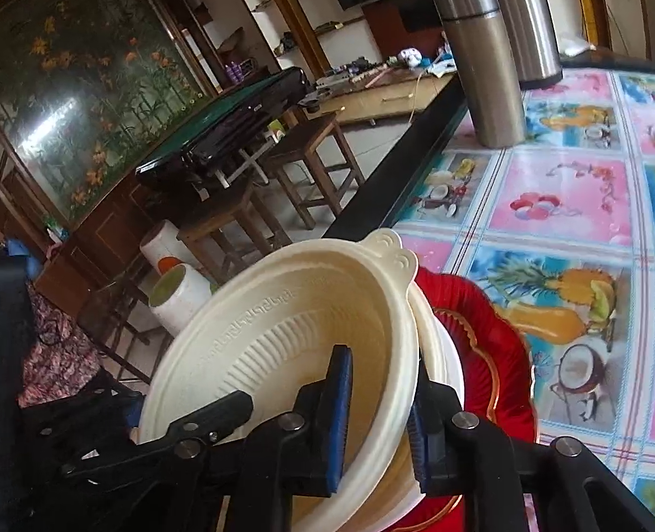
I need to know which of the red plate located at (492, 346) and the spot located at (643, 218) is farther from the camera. The spot located at (643, 218)
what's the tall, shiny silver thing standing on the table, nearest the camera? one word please flask
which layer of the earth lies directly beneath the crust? the mantle
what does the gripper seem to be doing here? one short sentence it seems to be gripping the rim of a cream plastic basin.
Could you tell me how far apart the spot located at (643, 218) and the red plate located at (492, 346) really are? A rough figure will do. 188 mm
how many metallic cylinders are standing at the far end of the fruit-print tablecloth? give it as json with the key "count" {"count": 2}
